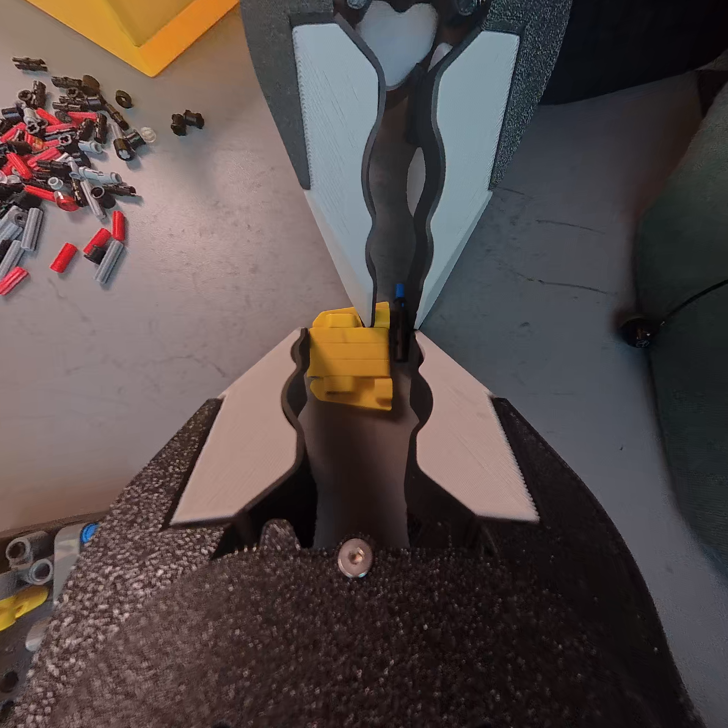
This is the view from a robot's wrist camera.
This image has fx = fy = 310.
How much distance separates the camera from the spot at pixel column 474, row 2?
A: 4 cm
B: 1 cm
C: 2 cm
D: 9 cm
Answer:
D: 9 cm
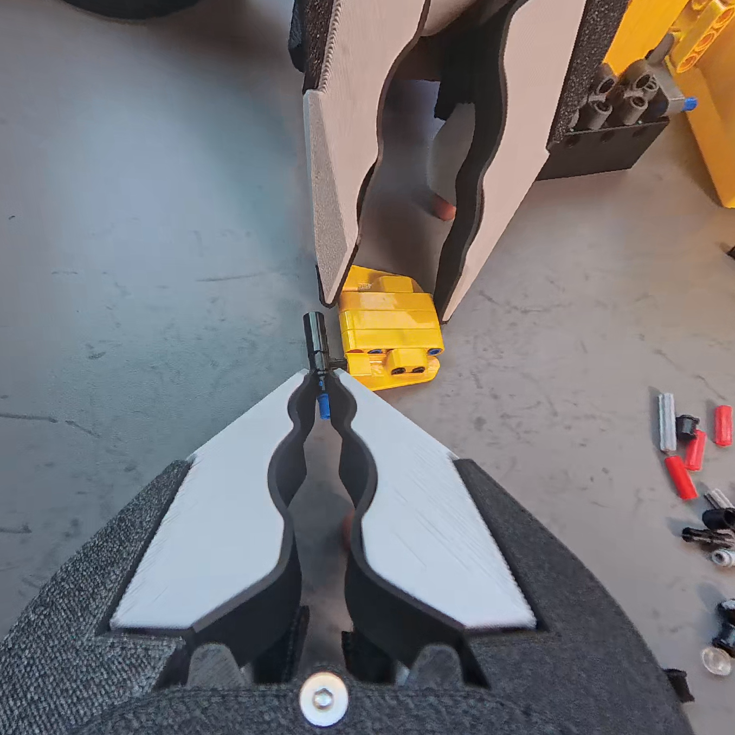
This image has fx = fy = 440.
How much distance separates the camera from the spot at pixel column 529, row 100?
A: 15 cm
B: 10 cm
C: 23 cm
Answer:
A: 15 cm
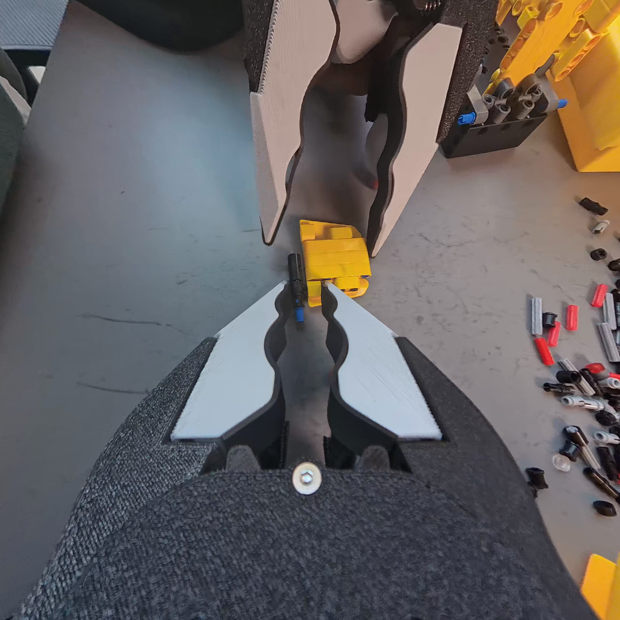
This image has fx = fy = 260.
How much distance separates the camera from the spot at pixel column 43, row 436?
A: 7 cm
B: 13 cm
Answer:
B: 13 cm
